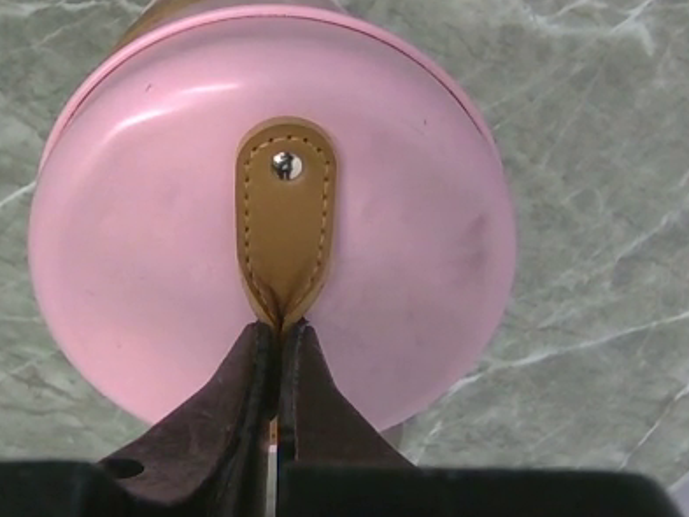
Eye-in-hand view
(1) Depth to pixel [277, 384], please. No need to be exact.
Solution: About 11 cm.
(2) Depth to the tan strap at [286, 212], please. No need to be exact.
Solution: About 13 cm.
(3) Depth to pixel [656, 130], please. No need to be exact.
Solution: About 33 cm.
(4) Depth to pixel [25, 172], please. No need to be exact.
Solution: About 29 cm.
